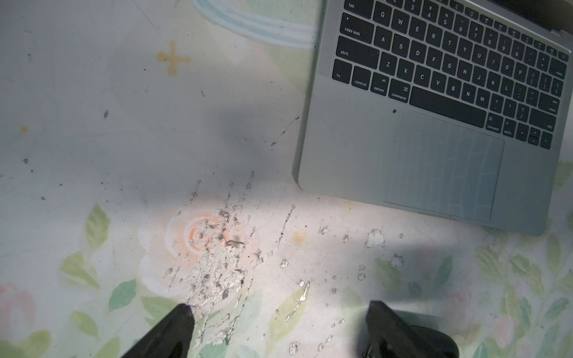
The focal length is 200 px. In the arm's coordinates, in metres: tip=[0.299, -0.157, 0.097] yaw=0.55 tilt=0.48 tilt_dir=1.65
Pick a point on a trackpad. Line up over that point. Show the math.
Trackpad: at (444, 159)
Spot straight below the gripper: (258, 248)
Offset right in the image ≈ 0.187 m
Offset up in the image ≈ 0.075 m
Image right, in the arm's axes = (cos(yaw), sin(yaw)) = (cos(0.55), sin(0.55)) = (0.853, 0.523)
Image up, in the arm's axes = (-sin(yaw), cos(yaw)) = (-0.523, 0.853)
Move = offset right × image right + offset up × image up = 0.187 × (0.853, 0.523) + 0.075 × (-0.523, 0.853) = (0.120, 0.162) m
New position = tip + move = (0.299, -0.157) + (0.120, 0.162) = (0.419, 0.005) m
Length of the move = √(0.120² + 0.162²) = 0.202 m
Lined up before moving (within 0.02 m)? 0.202 ≥ 0.02, so no
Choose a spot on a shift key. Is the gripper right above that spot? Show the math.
Shift key: at (357, 52)
Spot straight below the gripper: (258, 248)
Offset right in the image ≈ 0.087 m
Offset up in the image ≈ 0.160 m
Image right, in the arm's axes = (cos(yaw), sin(yaw)) = (cos(0.55), sin(0.55)) = (0.853, 0.523)
Image up, in the arm's axes = (-sin(yaw), cos(yaw)) = (-0.523, 0.853)
Move = offset right × image right + offset up × image up = 0.087 × (0.853, 0.523) + 0.160 × (-0.523, 0.853) = (-0.009, 0.182) m
New position = tip + move = (0.299, -0.157) + (-0.009, 0.182) = (0.290, 0.025) m
Length of the move = √((-0.009)² + 0.182²) = 0.182 m
Lined up (within 0.02 m)? 0.182 ≥ 0.02, so no
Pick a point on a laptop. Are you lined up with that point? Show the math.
Laptop: at (438, 111)
Spot straight below the gripper: (258, 248)
Offset right in the image ≈ 0.176 m
Offset up in the image ≈ 0.119 m
Image right, in the arm's axes = (cos(yaw), sin(yaw)) = (cos(0.55), sin(0.55)) = (0.853, 0.523)
Image up, in the arm's axes = (-sin(yaw), cos(yaw)) = (-0.523, 0.853)
Move = offset right × image right + offset up × image up = 0.176 × (0.853, 0.523) + 0.119 × (-0.523, 0.853) = (0.088, 0.194) m
New position = tip + move = (0.299, -0.157) + (0.088, 0.194) = (0.387, 0.037) m
Length of the move = √(0.088² + 0.194²) = 0.213 m
Lined up (within 0.02 m)? 0.213 ≥ 0.02, so no
